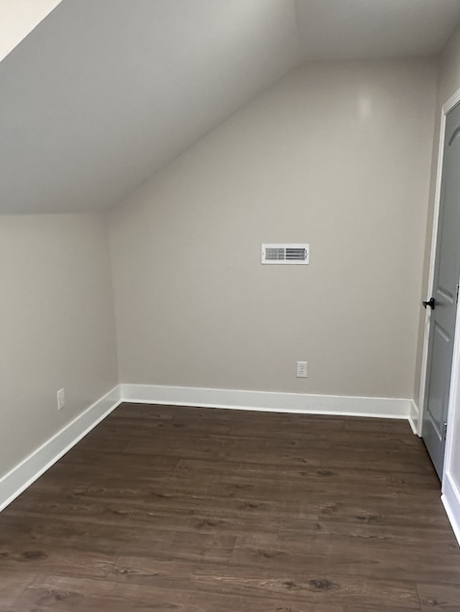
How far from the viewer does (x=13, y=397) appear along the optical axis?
2.72m

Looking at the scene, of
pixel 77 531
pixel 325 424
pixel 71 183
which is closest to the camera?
pixel 77 531

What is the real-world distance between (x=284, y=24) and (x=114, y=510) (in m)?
2.64

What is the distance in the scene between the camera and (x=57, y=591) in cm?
202

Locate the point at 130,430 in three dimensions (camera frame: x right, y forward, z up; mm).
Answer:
(-686, 3548, -865)

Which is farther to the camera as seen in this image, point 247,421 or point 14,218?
point 247,421

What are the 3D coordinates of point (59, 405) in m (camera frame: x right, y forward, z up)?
(-1.05, 3.19, -0.62)

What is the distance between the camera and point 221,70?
2780mm

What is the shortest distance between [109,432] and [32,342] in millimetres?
956

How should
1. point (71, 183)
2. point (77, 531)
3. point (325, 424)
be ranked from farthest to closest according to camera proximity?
1. point (325, 424)
2. point (71, 183)
3. point (77, 531)

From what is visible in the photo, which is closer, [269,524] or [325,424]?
[269,524]

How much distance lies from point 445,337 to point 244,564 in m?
1.60

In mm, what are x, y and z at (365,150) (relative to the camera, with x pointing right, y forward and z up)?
(891, 3413, 1018)

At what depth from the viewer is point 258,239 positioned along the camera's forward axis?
3.66 meters

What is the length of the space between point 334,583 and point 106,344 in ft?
7.93

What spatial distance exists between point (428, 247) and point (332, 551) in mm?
2021

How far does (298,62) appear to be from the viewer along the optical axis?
11.0ft

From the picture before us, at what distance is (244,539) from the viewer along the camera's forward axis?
7.61ft

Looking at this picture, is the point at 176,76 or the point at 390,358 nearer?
the point at 176,76

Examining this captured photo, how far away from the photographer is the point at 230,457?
10.3ft

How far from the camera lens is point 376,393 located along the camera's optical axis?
3682mm

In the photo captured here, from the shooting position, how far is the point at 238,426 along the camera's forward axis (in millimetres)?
3569

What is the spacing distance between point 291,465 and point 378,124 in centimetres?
224
